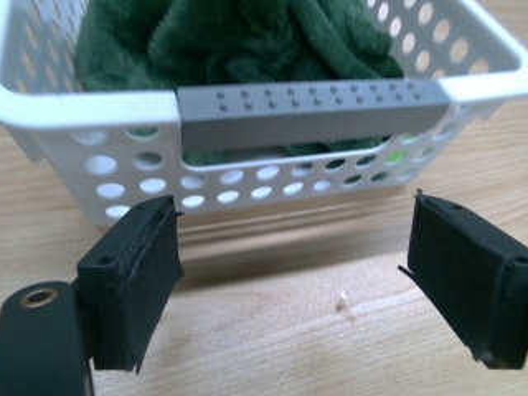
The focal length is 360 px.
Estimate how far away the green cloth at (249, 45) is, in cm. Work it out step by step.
Real size ≈ 13.7 cm
Edge pixels: (78, 45), (390, 45)
Size in the image = 390 - 78 = 312 px
Distance from the camera = focal length × real size / size in the image = 360 × 13.7 / 312 = 15.8 cm
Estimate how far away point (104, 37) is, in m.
0.152
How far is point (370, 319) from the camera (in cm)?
14.3
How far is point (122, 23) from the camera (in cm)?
15.0
